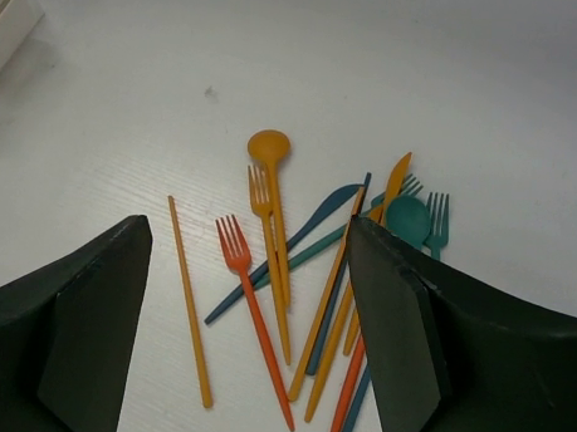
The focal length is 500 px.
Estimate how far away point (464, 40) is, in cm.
52.6
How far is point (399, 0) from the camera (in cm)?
56.2
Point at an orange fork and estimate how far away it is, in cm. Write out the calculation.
Position in the image: (231, 240)
Opposite edges: (224, 217), (293, 424)
Apparent size = sqrt((293 - 224)**2 + (424 - 217)**2) = 218 px
Physical size ~ 17.8 cm
Depth = focal length * physical size / apparent size = 500 * 17.8 / 218 = 40.8 cm
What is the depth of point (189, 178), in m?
0.480
